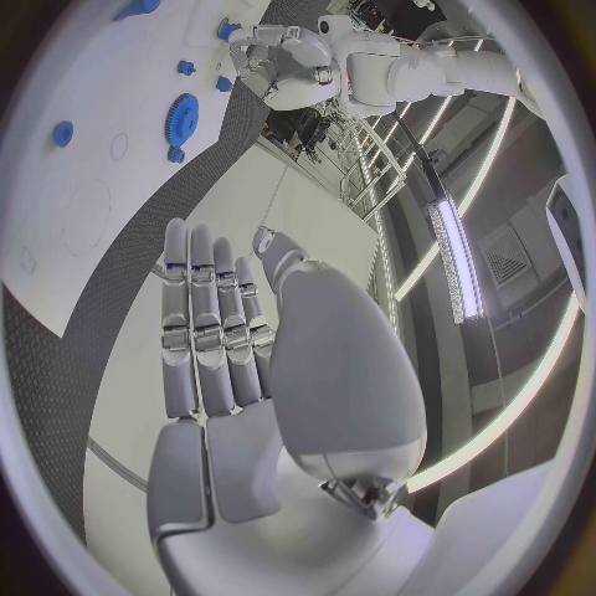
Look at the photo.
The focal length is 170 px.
hey which is further back, the point at (298, 230) or the point at (168, 203) The point at (298, 230)
Camera distance of the point at (441, 291)? ~180.3 cm
Determine whether the point at (388, 224) or the point at (212, 159) is closer to the camera. The point at (212, 159)
Nearer to camera: the point at (209, 142), or the point at (217, 160)? The point at (209, 142)
Calculate the distance from the point at (209, 142) to the point at (441, 291). ~273.1 cm
